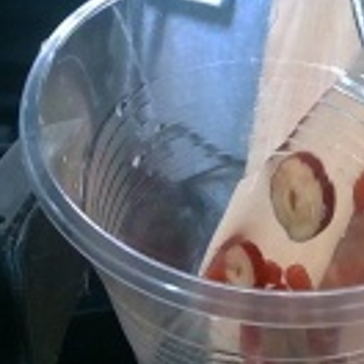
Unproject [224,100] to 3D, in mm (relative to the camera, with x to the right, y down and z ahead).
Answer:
(9, -17, 122)

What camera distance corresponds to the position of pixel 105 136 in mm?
104

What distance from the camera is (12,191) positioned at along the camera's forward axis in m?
0.081

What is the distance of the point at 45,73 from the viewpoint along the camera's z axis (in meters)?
0.084

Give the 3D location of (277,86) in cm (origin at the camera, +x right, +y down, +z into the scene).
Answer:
(1.9, -1.9, 11.9)

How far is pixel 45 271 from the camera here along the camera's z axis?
8.2 cm

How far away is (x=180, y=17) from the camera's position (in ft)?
0.340

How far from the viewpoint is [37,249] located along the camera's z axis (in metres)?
0.078

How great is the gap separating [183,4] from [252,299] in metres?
0.058

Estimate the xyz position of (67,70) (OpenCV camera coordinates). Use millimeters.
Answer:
(-17, -17, 90)

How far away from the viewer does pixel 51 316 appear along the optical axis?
0.085 metres

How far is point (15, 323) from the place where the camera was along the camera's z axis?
0.251 feet

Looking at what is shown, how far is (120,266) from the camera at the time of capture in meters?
0.067
